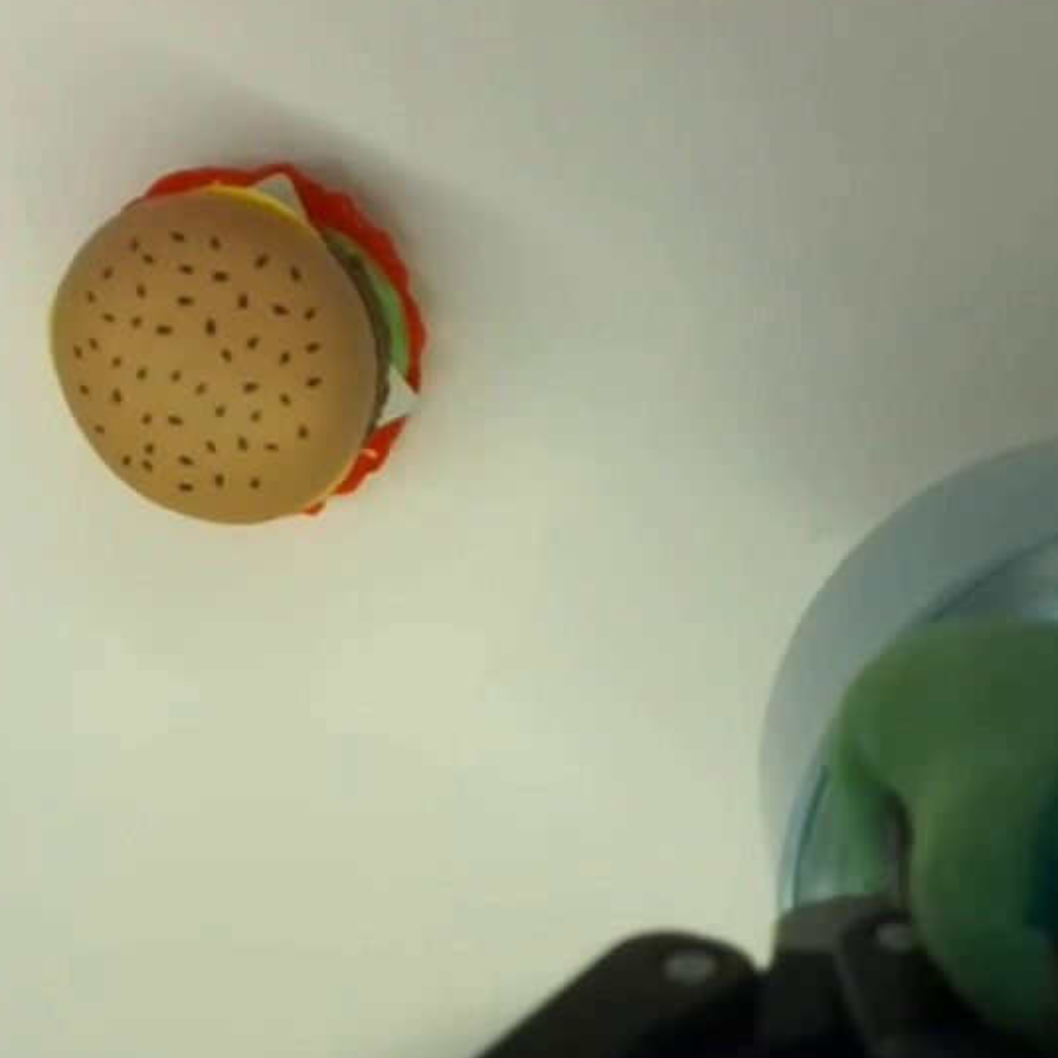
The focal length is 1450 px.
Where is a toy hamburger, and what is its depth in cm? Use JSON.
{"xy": [240, 337], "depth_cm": 29.1}
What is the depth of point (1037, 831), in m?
0.131
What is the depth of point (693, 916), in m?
0.401
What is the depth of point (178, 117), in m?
0.332
